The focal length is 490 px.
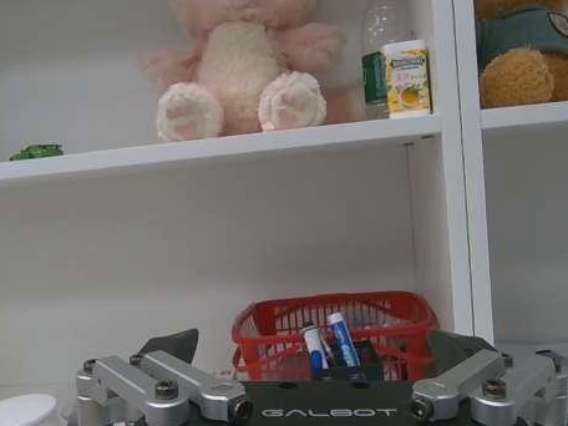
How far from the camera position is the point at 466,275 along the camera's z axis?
1.599 feet

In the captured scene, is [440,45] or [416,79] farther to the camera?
[416,79]

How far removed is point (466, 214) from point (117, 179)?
521 mm

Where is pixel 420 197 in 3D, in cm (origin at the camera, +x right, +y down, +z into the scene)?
(17.7, -2.0, 63.4)

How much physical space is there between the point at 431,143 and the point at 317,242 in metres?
0.262

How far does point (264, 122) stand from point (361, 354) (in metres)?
0.273

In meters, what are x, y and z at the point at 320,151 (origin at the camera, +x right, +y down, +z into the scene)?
(0.044, -0.073, 0.589)

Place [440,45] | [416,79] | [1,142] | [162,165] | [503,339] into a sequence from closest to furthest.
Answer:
1. [440,45]
2. [416,79]
3. [162,165]
4. [503,339]
5. [1,142]

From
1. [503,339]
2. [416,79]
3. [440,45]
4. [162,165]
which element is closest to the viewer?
[440,45]

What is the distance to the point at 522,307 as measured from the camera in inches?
28.25

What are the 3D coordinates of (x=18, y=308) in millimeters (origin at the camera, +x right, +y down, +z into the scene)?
(-435, 156, 796)

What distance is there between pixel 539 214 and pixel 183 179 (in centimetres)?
52.7

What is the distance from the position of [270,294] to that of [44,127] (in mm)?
438

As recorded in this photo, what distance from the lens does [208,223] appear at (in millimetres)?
751

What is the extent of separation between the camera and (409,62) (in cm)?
50.6

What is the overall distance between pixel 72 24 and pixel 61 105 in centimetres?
12.2

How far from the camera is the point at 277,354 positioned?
1.874 ft

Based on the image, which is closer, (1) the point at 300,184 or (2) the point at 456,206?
(2) the point at 456,206

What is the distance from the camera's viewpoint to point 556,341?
2.353ft

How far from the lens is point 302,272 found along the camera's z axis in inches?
29.26

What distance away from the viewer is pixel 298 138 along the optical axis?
49.1 centimetres

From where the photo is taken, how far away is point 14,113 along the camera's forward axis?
0.769 metres

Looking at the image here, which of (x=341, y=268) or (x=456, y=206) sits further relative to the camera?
(x=341, y=268)
